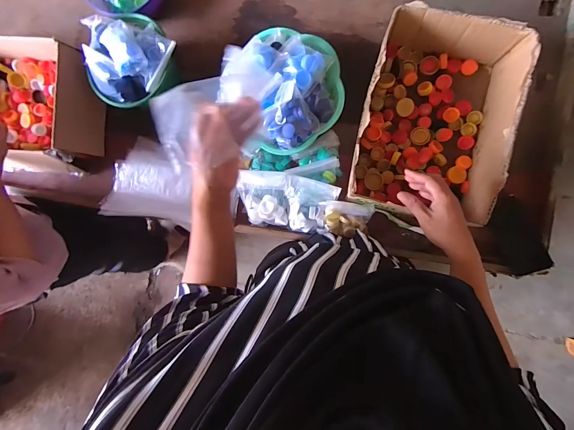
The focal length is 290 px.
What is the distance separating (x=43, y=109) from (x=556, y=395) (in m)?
2.277

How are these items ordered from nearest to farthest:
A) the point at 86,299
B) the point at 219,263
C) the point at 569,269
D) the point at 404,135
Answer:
the point at 219,263 < the point at 404,135 < the point at 569,269 < the point at 86,299

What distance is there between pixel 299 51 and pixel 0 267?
0.703m

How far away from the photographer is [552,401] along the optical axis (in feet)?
4.503

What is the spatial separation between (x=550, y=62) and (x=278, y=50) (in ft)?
1.924

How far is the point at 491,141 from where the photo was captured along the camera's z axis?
579 millimetres

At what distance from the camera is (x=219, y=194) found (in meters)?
0.416

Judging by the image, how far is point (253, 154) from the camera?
26.04 inches

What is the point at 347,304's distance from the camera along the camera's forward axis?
10.59 inches

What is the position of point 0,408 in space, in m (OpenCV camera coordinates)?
(-1.558, 1.055, 1.589)

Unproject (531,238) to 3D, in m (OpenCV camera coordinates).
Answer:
(0.503, 0.049, 0.602)

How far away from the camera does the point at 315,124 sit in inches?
23.69

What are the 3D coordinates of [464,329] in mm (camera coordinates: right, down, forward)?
(157, 102, 259)

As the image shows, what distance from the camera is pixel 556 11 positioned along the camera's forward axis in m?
0.629

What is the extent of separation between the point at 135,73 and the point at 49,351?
172.7 cm

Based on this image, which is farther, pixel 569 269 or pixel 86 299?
pixel 86 299

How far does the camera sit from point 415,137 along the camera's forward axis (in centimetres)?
64.6

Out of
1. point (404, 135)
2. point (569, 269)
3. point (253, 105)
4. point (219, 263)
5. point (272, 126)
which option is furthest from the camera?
point (569, 269)

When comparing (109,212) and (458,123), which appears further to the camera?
(109,212)

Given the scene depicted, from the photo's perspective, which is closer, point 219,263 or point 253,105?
point 253,105

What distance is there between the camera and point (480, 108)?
0.638 metres

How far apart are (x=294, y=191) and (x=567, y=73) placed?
61.4cm

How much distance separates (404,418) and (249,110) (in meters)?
0.360
